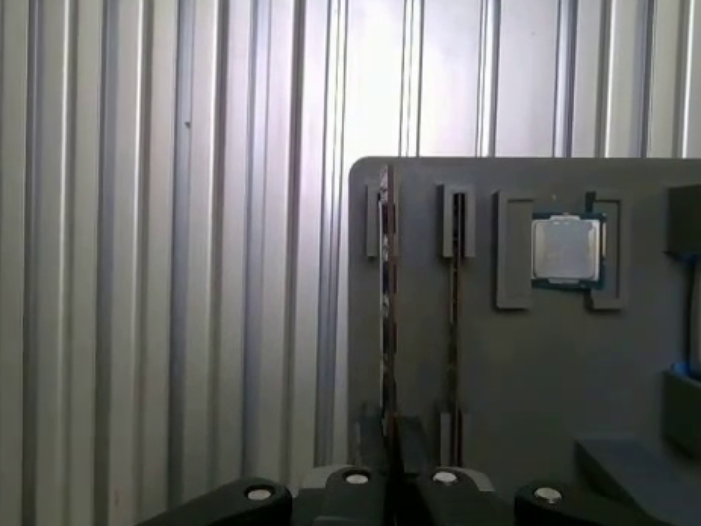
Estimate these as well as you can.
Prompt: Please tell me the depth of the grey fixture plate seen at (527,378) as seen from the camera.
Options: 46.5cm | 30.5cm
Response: 30.5cm

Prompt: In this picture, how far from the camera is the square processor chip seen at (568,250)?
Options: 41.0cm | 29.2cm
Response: 29.2cm

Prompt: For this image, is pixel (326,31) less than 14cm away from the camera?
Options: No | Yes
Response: No

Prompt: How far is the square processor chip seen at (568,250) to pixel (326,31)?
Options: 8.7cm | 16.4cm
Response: 16.4cm

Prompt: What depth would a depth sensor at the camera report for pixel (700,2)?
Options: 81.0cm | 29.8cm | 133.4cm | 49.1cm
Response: 29.8cm

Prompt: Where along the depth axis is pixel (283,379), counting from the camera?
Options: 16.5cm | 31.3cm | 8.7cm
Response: 31.3cm

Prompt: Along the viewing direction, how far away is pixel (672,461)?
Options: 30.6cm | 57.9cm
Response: 30.6cm

